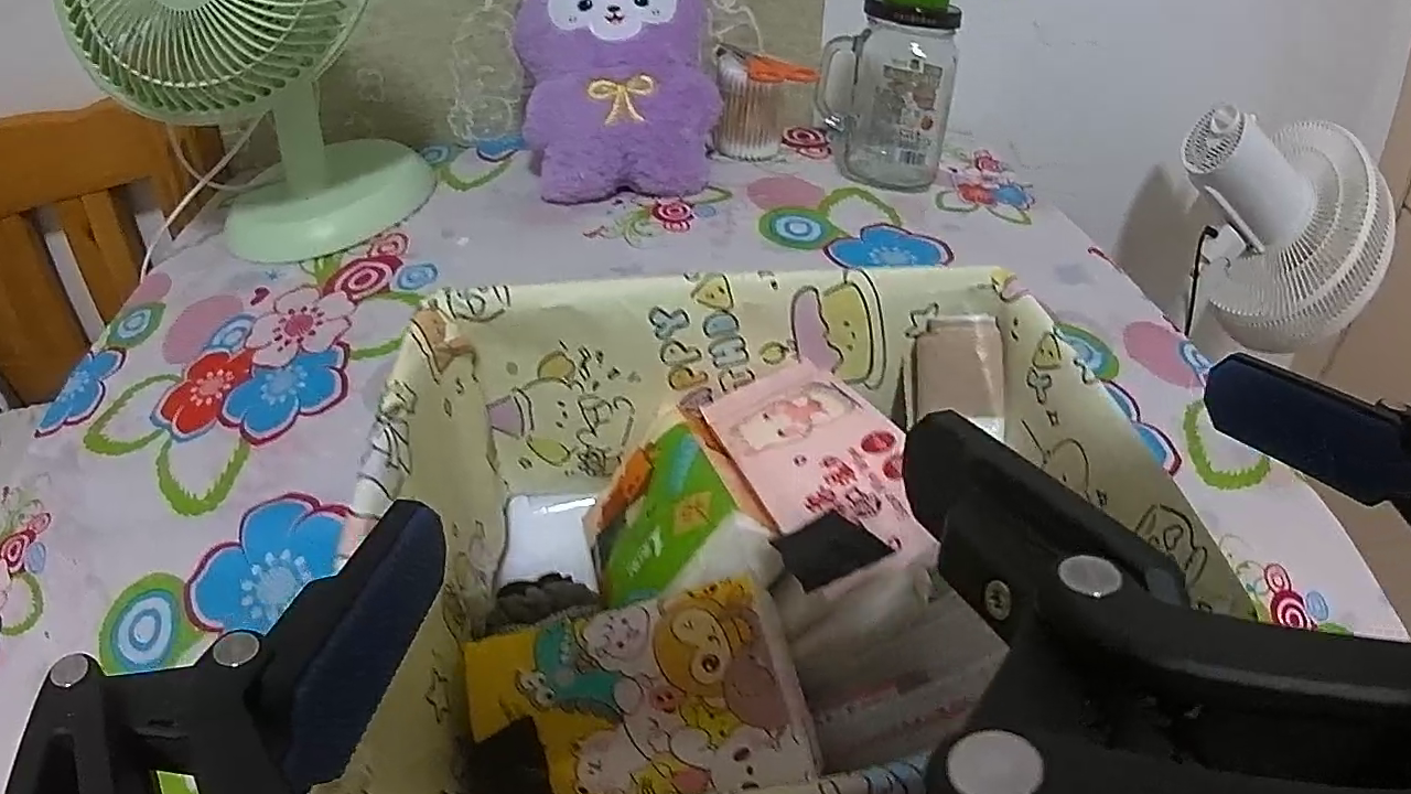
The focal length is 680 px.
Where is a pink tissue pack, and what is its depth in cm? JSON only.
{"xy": [812, 463], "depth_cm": 16.2}
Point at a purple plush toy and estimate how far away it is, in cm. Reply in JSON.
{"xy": [614, 66], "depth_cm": 42.3}
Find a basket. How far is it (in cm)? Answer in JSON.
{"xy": [438, 430], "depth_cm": 17.5}
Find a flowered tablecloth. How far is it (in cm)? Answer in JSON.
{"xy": [239, 386], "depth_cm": 29.0}
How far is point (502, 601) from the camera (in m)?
0.170
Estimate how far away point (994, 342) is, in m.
0.206
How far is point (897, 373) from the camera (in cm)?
22.4
